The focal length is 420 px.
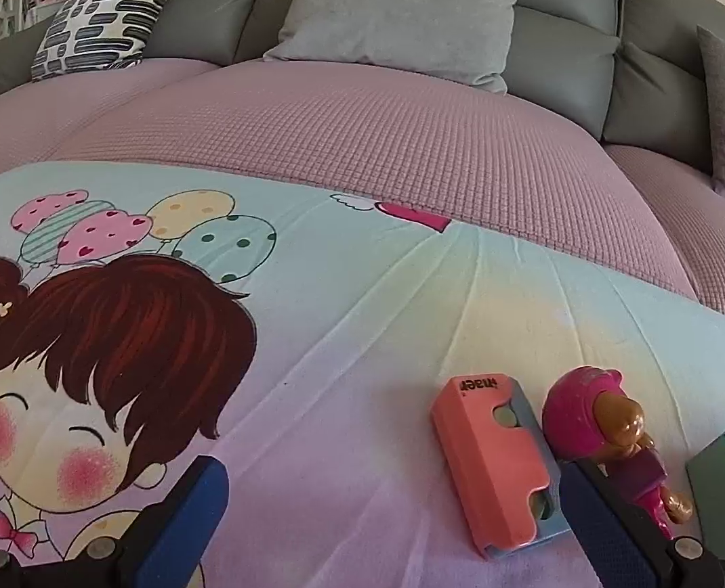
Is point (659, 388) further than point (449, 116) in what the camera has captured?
No

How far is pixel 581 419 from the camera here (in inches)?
4.95

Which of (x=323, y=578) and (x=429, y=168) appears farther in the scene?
(x=429, y=168)

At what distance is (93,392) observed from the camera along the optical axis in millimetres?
145

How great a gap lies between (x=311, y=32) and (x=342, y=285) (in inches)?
22.74

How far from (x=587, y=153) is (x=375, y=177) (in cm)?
34.8

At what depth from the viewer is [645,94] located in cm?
63.0

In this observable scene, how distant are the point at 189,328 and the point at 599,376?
17.1 centimetres

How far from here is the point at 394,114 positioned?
0.428 meters

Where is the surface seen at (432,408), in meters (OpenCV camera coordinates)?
(0.027, 0.044, 0.155)

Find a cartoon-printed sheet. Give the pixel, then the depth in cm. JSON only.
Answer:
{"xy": [326, 320], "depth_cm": 19.0}

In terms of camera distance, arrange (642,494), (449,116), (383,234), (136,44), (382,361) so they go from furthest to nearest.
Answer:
1. (136,44)
2. (449,116)
3. (383,234)
4. (382,361)
5. (642,494)

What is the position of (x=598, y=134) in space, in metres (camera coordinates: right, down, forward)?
(0.472, -0.343, 0.712)

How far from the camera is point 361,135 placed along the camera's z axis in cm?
37.6

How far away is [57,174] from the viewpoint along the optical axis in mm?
290

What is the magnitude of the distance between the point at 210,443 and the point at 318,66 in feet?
1.952

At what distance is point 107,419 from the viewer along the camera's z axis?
13.8cm

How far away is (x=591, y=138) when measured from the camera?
61.8 cm
